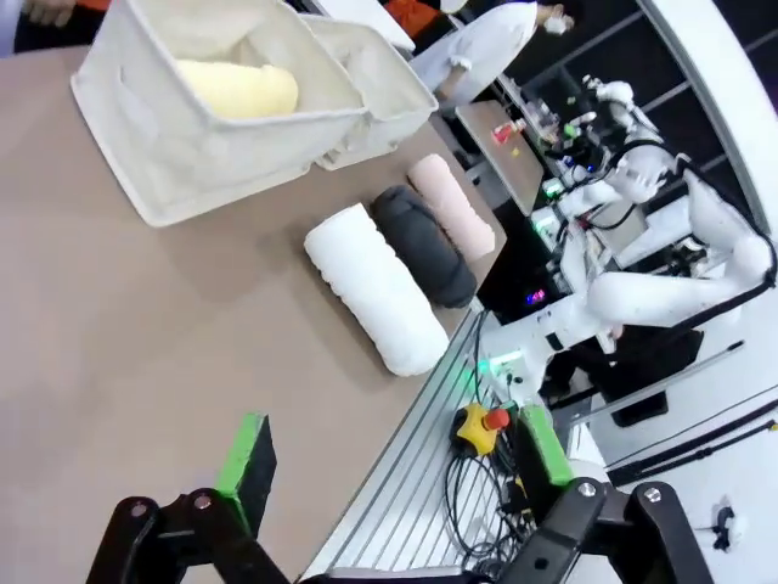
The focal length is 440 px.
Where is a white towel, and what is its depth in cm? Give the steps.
Pixel: (353, 256)
Edges: (326, 219), (432, 368)
Size in the image = √((432 − 326)² + (368 − 219)²) = 183 px
Actual size ≈ 21.0 cm
Depth = focal length × actual size ÷ size in the image = 440 × 21.0 ÷ 183 = 50.5 cm
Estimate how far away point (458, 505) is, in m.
0.742
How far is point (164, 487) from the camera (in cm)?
28.0
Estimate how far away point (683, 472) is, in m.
2.201
